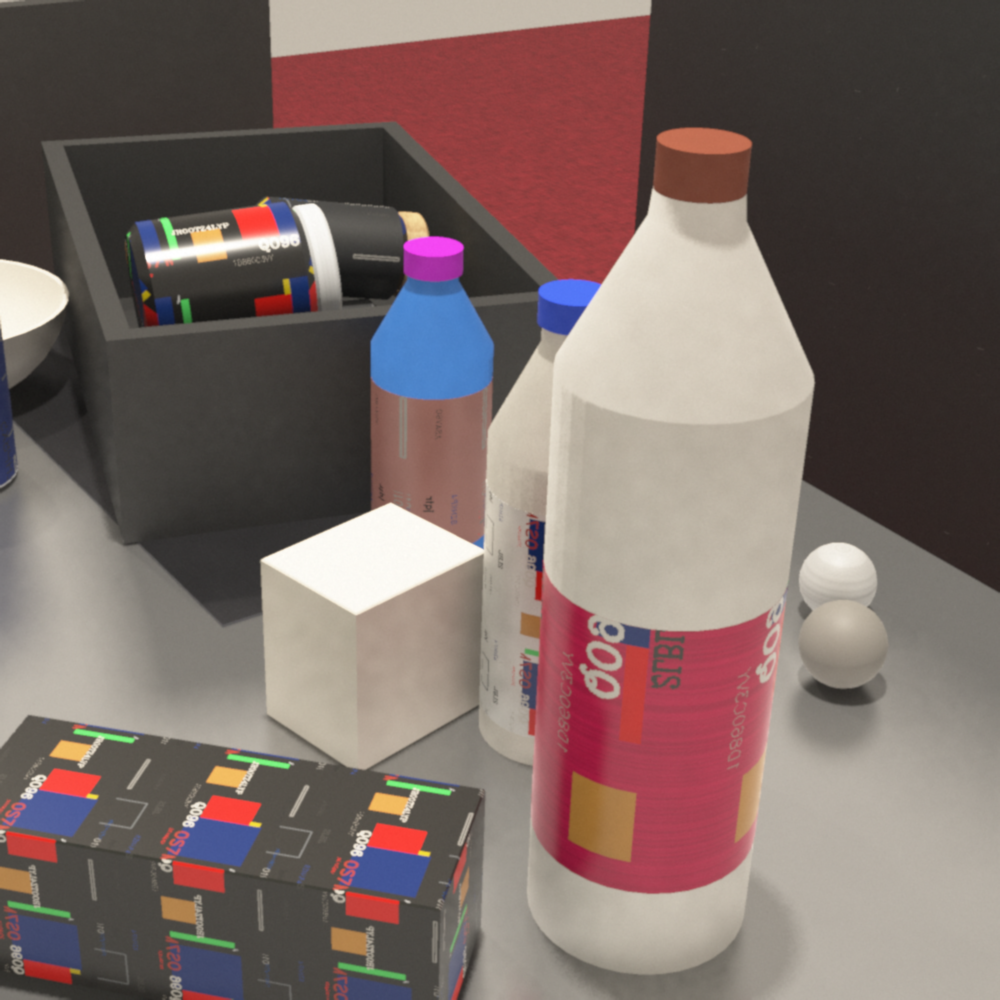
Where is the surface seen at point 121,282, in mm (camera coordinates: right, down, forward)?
(-280, -161, 1216)

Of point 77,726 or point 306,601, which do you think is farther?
point 306,601

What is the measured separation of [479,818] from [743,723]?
0.345 feet

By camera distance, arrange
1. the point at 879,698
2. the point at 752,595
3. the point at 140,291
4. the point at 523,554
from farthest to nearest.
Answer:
1. the point at 140,291
2. the point at 879,698
3. the point at 523,554
4. the point at 752,595

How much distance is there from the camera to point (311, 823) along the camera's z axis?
595 millimetres

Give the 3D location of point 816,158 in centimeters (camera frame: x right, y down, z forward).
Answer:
(25.5, -27.5, 132.7)

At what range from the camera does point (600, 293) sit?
21.47 inches

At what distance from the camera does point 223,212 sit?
3.202ft

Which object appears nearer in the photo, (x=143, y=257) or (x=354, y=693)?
(x=354, y=693)

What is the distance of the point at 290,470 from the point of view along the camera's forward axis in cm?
91.7

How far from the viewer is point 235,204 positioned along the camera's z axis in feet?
3.993

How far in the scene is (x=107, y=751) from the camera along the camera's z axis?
62.9 cm

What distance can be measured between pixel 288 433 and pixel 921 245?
582 mm

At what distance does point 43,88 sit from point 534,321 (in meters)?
0.656

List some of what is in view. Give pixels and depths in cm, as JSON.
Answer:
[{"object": "box", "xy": [372, 634], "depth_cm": 70.5}, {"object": "ball", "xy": [837, 576], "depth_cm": 83.8}]

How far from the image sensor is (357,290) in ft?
3.535

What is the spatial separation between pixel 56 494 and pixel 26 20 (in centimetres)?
57.0

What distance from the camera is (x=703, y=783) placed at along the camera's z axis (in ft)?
1.934
